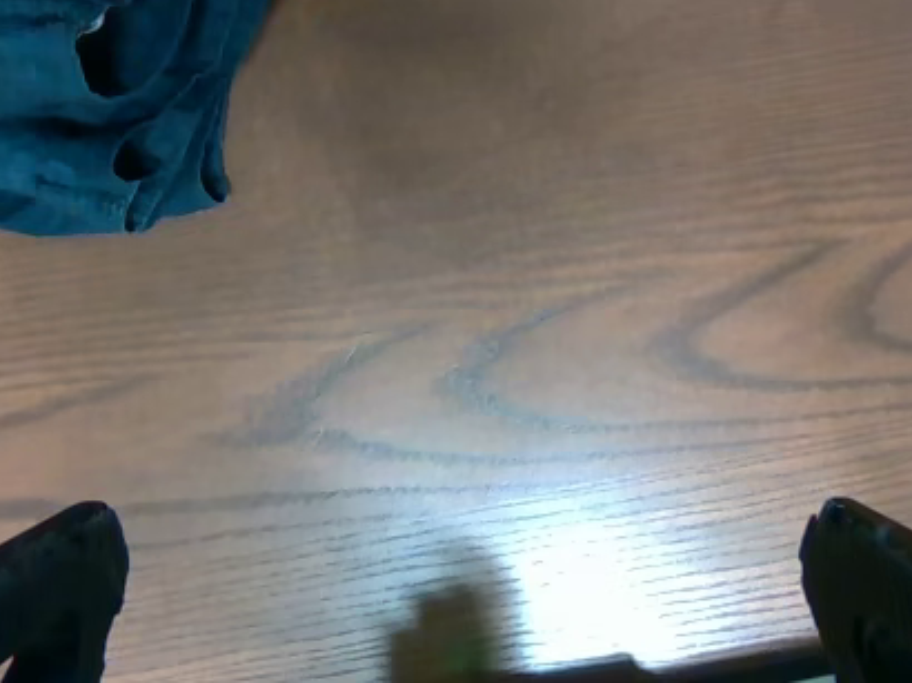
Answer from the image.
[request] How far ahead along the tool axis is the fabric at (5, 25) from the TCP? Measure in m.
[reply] Roughly 0.216 m.
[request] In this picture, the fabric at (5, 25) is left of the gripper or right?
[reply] Left.
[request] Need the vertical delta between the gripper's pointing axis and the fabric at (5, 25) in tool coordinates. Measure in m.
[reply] Up by 0.041 m.
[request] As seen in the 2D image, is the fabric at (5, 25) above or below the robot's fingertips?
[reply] Above.
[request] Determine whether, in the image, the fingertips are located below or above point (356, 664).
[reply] Above.
